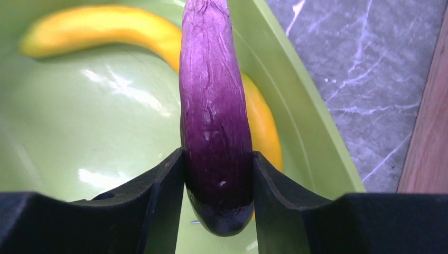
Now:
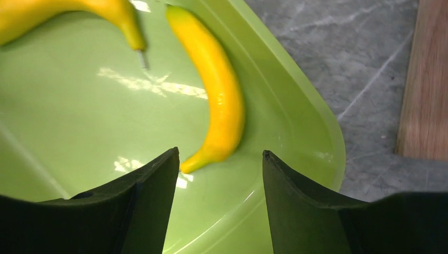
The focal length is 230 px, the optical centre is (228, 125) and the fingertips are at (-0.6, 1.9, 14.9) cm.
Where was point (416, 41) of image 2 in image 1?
[414, 142]
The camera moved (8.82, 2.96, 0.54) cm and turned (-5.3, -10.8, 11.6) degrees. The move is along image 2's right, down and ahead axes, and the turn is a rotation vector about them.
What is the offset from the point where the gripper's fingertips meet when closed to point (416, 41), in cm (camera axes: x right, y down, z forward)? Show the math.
Match in image 1: (414, 142)
Lens distortion: small
With the camera's turn undone = (414, 142) rotated by (5.3, 10.8, -11.6) degrees = (498, 71)
Parallax in x = 498 - 416 = 82 px
Pixels from centre = 498 - 228 = 270 px
Depth = (focal length · move right - pixels from centre · move ahead) / parallax = (230 · 8.82 - 270 · 0.54) / 82 = (2028.6 - 145.8) / 82 = 1882.8 / 82 = 23.0 cm
Right of the camera ≈ 19.1 cm
Down from the camera ≈ -8.6 cm
Offset = (right, down, depth) - fingertips = (19.1, -8.6, 23.0) - (-0.6, 1.9, 14.9) = (19.7, -10.5, 8.1) cm
Would the fingertips close on that exact spot? no
